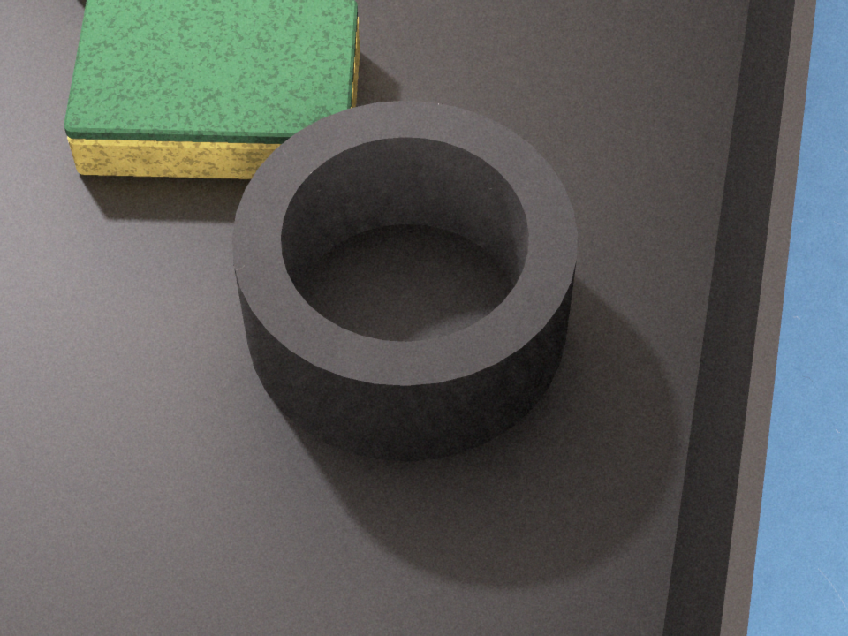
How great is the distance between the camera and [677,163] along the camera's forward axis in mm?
595

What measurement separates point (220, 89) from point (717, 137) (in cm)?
17.5

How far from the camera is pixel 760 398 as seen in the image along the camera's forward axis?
0.35m

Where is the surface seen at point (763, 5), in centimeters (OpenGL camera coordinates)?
(10.8, 9.9, -54.0)

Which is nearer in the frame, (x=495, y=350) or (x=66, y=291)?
(x=495, y=350)

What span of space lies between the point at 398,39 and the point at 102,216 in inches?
5.06

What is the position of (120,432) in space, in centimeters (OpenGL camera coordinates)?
(-9.6, -3.6, -53.9)

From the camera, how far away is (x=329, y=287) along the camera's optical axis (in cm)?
56.8

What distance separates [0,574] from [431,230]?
181 mm

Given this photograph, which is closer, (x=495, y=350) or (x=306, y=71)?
(x=495, y=350)

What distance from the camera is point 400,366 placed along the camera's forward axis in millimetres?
496

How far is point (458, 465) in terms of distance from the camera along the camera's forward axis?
533mm

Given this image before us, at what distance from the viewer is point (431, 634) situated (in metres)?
0.50

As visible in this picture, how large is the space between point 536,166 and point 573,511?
0.355 feet

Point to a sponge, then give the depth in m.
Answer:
(205,82), 0.580 m

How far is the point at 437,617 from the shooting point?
506mm

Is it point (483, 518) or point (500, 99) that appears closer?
point (483, 518)

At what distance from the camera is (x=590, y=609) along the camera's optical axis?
1.664 ft
